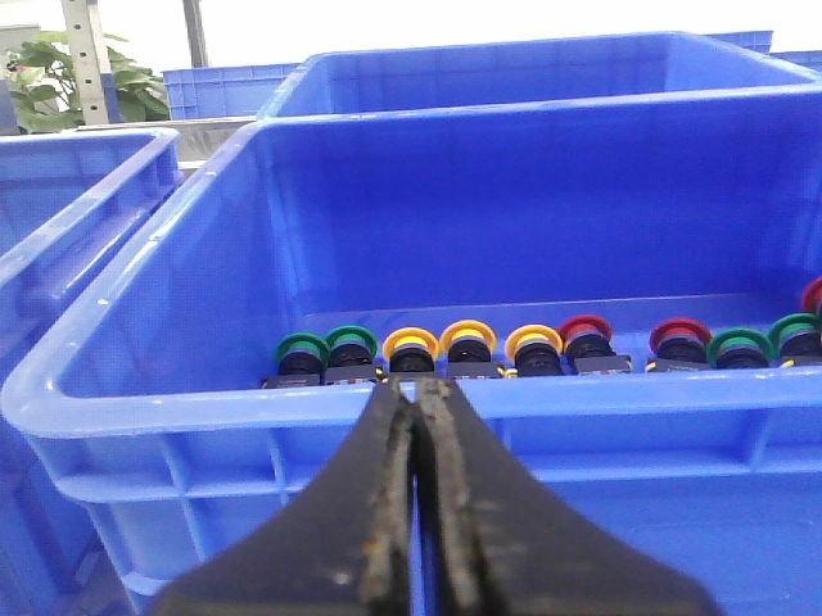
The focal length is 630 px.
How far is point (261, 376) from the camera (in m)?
0.401
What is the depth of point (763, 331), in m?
0.468
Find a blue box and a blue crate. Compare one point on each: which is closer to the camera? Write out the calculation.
Blue box: pixel (663, 64), depth ~ 72.6 cm
Blue crate: pixel (229, 90), depth ~ 141.3 cm
Compare the depths: 72.6 < 141.3
Closer to the camera: blue box
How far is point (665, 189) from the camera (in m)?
0.465
